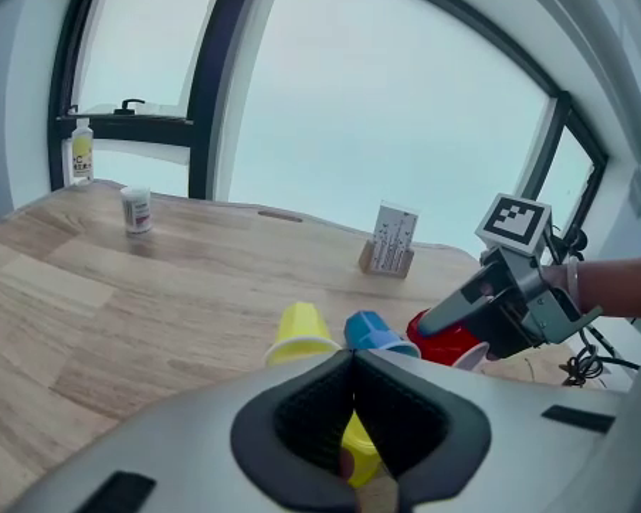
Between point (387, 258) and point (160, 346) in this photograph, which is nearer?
point (160, 346)

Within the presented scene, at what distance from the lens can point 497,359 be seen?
0.186 metres

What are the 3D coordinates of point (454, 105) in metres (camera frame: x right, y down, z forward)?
(0.589, -0.684, 0.721)

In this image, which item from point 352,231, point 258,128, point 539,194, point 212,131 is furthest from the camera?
point 539,194

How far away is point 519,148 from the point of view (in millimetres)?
815

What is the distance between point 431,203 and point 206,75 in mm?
1106

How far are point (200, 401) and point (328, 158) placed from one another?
2.957 feet

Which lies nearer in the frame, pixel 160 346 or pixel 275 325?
pixel 160 346

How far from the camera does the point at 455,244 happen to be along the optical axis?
1107 mm

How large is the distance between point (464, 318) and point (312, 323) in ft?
0.487

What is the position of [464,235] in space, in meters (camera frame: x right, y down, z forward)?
(0.838, -0.116, 1.082)

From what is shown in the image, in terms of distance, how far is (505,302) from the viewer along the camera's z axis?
16.9cm

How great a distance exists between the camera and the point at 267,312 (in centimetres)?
27.7

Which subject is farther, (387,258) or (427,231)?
(427,231)

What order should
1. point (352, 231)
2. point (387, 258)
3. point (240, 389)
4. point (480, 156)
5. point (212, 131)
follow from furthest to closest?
point (480, 156)
point (212, 131)
point (352, 231)
point (387, 258)
point (240, 389)

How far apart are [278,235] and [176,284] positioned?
0.240 meters

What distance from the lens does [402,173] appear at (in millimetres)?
882

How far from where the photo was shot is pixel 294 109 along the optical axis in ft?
2.406

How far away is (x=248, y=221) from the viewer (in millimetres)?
499

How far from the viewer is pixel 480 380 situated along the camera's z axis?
62 millimetres

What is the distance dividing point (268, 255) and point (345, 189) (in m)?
0.628

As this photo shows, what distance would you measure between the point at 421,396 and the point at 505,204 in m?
0.227

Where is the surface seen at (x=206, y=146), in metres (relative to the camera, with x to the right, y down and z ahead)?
(-0.428, -0.397, 0.697)
